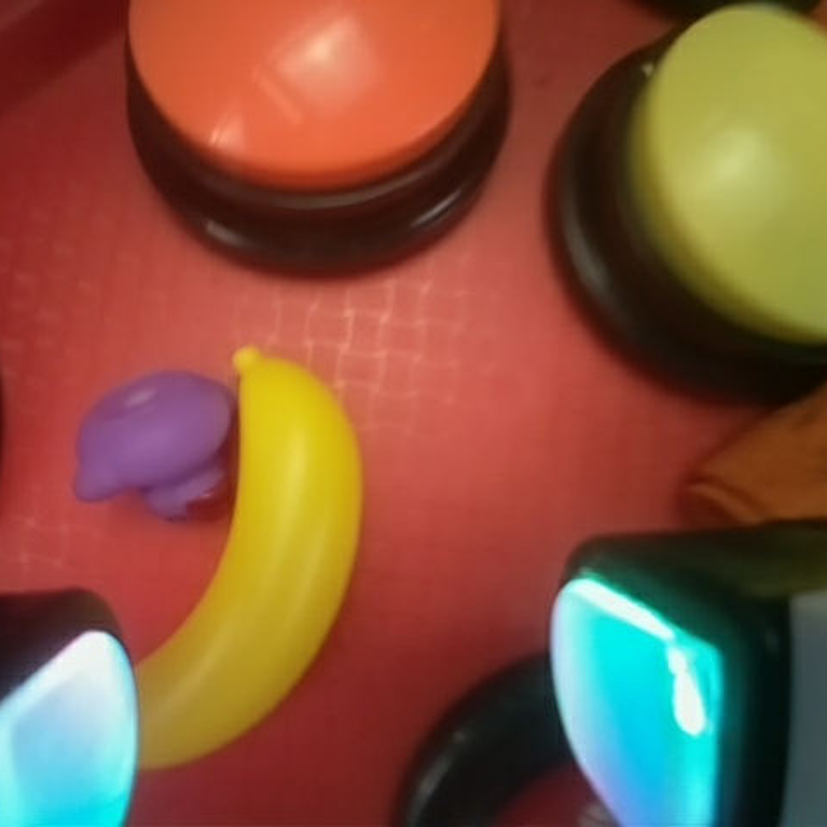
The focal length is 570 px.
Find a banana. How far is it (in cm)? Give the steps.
Pixel: (267, 543)
Edge pixels: (202, 755), (319, 380)
Apparent span = √((319 − 202)² + (755 − 380)²) = 393 px
Real span ≈ 7.6 cm
Distance = focal length × real span / apparent span = 570 × 7.6 / 393 = 11.0 cm
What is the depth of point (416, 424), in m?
0.125
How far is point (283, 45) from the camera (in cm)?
9.6
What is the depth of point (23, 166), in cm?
13.1
